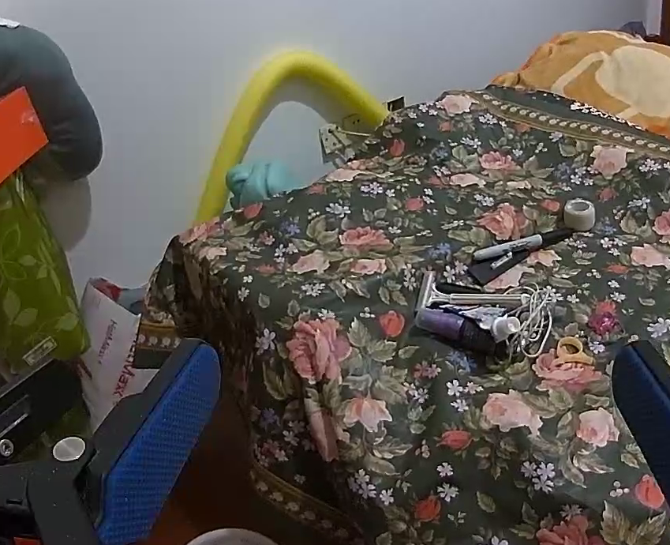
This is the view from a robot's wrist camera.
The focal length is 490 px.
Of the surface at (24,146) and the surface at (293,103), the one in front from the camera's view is the surface at (24,146).
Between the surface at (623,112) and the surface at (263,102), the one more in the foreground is the surface at (623,112).
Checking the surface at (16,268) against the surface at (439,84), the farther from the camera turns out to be the surface at (439,84).
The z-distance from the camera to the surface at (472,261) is 49.2 cm.
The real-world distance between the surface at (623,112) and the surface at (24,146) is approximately 86.9 cm.
